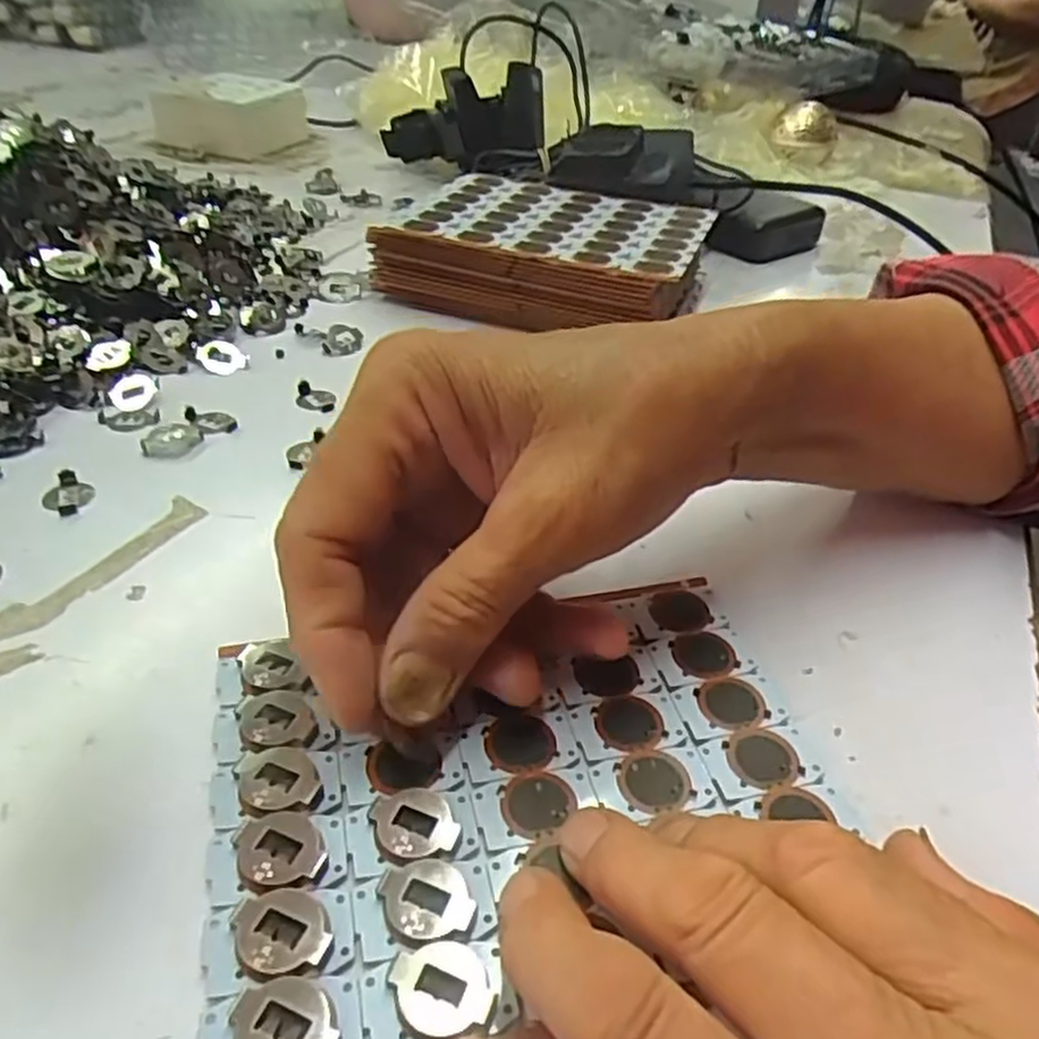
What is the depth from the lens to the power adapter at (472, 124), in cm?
59.8
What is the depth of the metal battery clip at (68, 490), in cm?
28.0
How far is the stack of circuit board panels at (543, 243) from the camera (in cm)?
43.1
